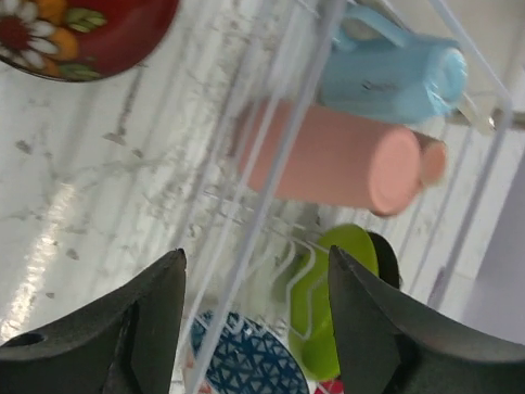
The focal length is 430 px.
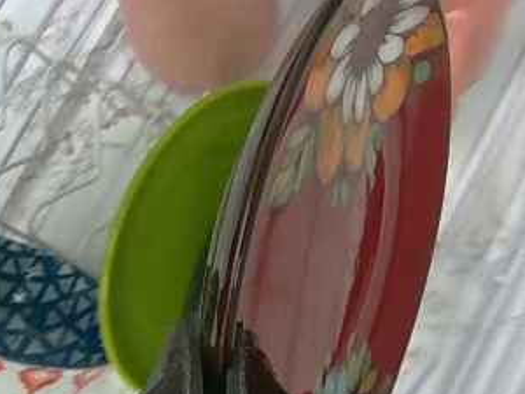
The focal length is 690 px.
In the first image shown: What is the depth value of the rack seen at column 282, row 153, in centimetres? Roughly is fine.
27
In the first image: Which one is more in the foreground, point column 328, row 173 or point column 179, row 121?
point column 328, row 173
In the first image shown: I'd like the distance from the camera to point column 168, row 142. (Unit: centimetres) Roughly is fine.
34
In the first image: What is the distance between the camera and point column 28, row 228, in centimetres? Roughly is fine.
29
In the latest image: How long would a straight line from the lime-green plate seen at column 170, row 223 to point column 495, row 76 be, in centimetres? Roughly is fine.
23
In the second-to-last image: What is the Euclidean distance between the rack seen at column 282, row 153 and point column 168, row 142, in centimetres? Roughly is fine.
11
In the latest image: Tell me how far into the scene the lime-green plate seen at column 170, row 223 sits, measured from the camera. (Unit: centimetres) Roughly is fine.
27
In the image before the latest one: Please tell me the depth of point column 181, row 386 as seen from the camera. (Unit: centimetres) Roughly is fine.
41
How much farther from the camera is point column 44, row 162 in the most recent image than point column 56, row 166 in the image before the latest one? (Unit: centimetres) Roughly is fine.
10
